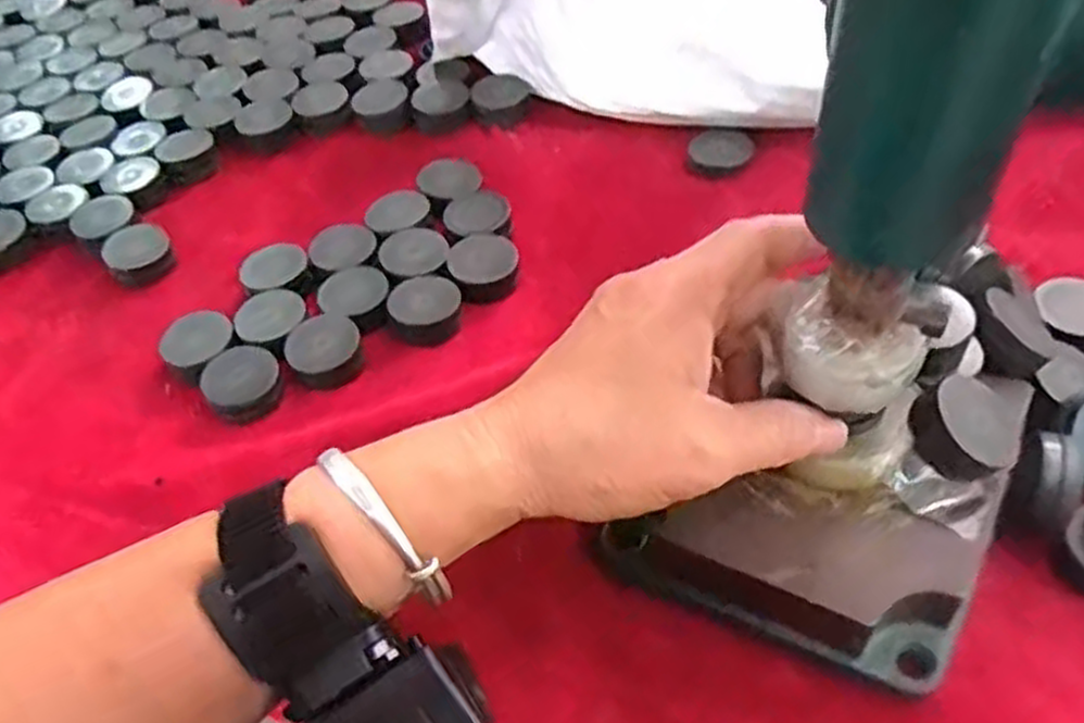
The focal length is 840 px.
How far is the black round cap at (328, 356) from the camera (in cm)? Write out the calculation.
Endpoints: (283, 351), (363, 351)
Physical size ≈ 3.5 cm
Size in the image = 363 − 283 = 80 px
Distance from the camera = focal length × physical size ÷ size in the image = 840 × 3.5 ÷ 80 = 36.8 cm
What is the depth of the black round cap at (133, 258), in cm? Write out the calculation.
Endpoints: (107, 269), (170, 238)
Physical size ≈ 3.6 cm
Size in the image = √((170 − 107)² + (269 − 238)²) = 70 px
Distance from the camera = focal length × physical size ÷ size in the image = 840 × 3.6 ÷ 70 = 43.2 cm
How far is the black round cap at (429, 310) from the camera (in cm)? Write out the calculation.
Endpoints: (386, 309), (462, 309)
Physical size ≈ 3.5 cm
Size in the image = 462 − 386 = 76 px
Distance from the camera = focal length × physical size ÷ size in the image = 840 × 3.5 ÷ 76 = 38.7 cm
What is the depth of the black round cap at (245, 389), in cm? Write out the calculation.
Endpoints: (198, 384), (283, 384)
Physical size ≈ 3.7 cm
Size in the image = 283 − 198 = 85 px
Distance from the camera = focal length × physical size ÷ size in the image = 840 × 3.7 ÷ 85 = 36.6 cm
